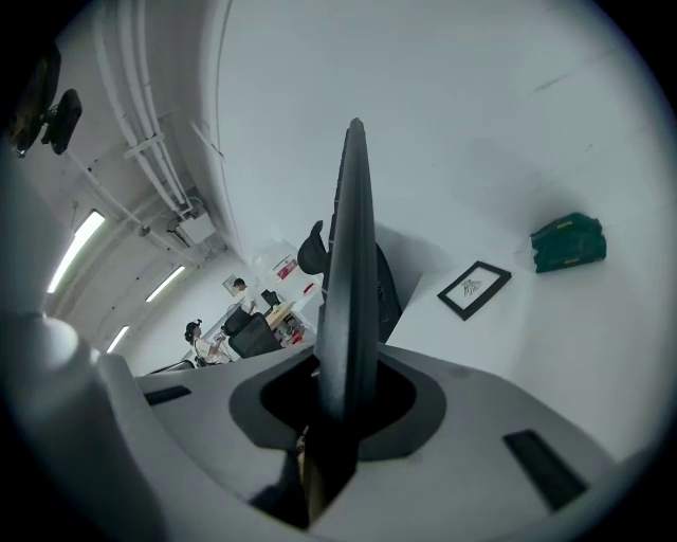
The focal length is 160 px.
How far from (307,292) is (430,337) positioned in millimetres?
952

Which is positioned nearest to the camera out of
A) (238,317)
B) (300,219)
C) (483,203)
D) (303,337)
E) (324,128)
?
(483,203)

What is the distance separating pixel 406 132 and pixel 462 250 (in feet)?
1.133

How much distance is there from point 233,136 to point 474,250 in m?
1.275

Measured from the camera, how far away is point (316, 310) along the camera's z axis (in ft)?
3.708

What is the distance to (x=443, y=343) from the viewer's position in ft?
0.979

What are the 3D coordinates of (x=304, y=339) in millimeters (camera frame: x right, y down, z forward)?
(-399, 819, 1690)

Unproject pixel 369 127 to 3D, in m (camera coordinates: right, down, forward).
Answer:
(0.077, -0.354, 0.329)

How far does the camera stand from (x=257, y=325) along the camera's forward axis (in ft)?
4.653

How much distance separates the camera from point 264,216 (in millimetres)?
1158

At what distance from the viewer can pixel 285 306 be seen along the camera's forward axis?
92.53 inches

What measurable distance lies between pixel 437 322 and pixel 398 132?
1.545 feet

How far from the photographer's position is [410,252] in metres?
0.531

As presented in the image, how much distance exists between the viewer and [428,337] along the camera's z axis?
340 millimetres

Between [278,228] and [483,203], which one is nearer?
[483,203]

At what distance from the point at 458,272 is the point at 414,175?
0.307m

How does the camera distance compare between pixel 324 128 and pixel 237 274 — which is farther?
pixel 237 274

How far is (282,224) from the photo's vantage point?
104.3 cm

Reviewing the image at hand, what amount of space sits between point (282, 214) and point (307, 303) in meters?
0.623

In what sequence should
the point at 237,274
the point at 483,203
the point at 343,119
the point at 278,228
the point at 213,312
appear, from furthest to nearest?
the point at 237,274, the point at 213,312, the point at 278,228, the point at 343,119, the point at 483,203

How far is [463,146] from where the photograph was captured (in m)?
0.234

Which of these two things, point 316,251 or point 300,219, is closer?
point 316,251

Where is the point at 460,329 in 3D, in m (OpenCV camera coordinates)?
(0.264, 0.138, 0.288)
